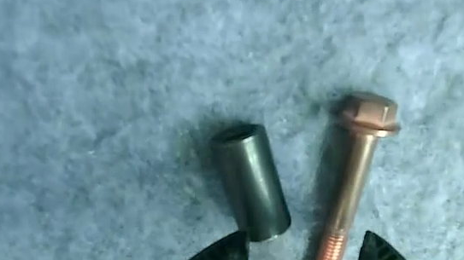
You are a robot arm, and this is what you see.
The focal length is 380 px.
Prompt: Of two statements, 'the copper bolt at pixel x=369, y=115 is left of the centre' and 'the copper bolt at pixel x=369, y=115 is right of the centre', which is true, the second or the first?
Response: the second

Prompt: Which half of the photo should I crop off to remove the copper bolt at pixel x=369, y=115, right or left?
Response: right

